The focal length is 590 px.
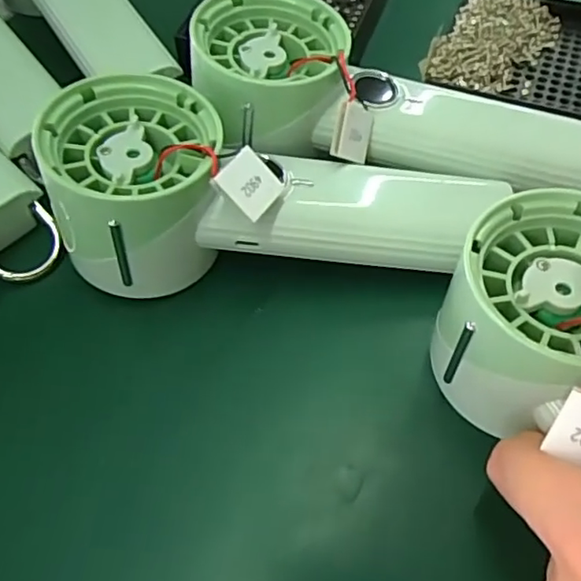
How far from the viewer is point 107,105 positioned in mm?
222

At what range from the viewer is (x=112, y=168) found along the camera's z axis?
210 millimetres

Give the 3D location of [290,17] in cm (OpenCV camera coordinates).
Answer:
(0.0, -11.9, 25.7)

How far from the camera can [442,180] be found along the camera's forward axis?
0.240 metres

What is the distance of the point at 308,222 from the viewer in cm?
21.7

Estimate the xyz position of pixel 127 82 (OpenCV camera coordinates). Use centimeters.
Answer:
(-6.1, -7.8, 22.2)

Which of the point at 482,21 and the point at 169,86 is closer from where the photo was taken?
the point at 169,86

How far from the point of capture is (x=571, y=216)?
0.192 metres

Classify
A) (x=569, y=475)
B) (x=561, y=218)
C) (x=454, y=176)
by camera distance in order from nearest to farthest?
1. (x=569, y=475)
2. (x=561, y=218)
3. (x=454, y=176)

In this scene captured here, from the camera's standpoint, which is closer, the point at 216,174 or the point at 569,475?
the point at 569,475

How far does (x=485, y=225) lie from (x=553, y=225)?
0.091ft

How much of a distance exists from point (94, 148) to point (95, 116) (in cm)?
1.5

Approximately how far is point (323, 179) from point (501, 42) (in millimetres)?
137

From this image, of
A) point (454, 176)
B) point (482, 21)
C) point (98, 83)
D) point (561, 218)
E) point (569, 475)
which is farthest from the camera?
point (482, 21)

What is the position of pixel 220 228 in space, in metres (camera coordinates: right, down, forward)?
(-0.026, -0.023, 0.217)

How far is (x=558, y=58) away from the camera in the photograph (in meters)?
0.298

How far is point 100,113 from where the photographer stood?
0.223 metres

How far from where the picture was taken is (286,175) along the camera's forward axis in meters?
0.223

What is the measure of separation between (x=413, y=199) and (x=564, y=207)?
2.29 inches

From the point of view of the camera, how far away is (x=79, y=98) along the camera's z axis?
0.710 ft

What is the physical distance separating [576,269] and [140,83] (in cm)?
16.8

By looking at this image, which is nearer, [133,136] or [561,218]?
[561,218]
